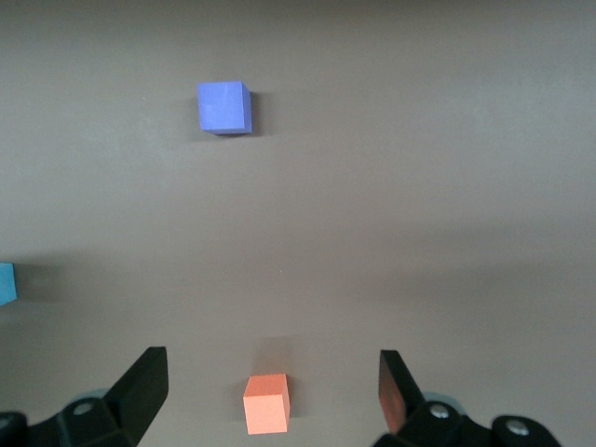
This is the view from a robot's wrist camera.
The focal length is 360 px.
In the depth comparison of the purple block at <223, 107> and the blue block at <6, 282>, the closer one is the purple block.
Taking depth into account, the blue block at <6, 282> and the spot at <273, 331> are 43.1 cm apart.
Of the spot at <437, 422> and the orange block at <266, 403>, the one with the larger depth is the orange block at <266, 403>.
